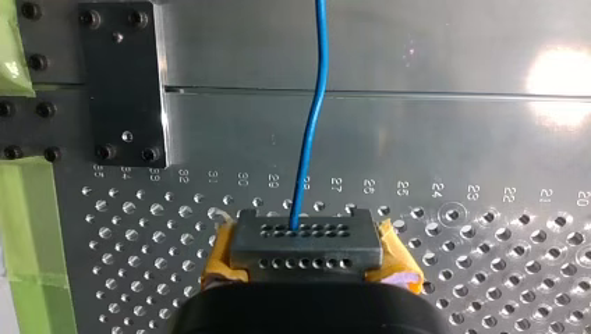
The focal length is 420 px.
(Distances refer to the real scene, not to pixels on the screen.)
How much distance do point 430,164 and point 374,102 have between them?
49mm

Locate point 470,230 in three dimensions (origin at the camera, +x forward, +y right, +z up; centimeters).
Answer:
(25.4, 10.4, -3.1)

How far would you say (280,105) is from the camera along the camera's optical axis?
25.1 centimetres

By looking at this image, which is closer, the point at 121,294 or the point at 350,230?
the point at 350,230

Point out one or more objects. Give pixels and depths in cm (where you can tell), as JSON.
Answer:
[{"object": "blue cable", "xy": [312, 125]}, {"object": "table", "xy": [418, 139], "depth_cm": 24.4}]

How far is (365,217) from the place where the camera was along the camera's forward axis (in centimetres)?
12.6

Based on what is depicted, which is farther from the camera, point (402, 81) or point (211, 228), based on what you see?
point (211, 228)

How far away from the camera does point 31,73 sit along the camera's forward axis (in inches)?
10.64

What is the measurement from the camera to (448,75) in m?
0.232

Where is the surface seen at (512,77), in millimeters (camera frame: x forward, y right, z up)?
(227, 116, 55)

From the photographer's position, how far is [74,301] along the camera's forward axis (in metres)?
0.316

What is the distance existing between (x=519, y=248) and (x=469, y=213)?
37 millimetres

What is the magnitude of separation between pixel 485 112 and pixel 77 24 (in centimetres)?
24.6

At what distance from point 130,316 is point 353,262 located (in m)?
0.257

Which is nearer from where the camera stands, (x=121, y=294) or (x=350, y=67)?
(x=350, y=67)

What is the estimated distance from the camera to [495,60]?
0.226 metres

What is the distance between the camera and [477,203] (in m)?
0.249

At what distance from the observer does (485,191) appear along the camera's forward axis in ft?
0.807
